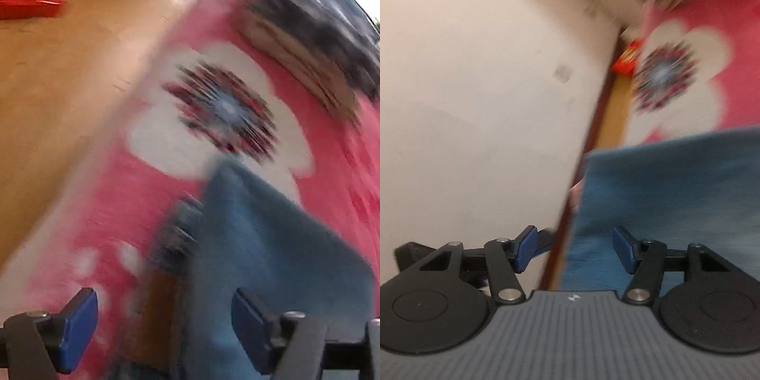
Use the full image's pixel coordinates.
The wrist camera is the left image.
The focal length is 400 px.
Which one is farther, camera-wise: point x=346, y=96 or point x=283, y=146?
point x=346, y=96
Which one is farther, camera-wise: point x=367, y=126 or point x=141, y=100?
point x=367, y=126
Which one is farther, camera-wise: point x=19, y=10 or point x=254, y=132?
point x=19, y=10
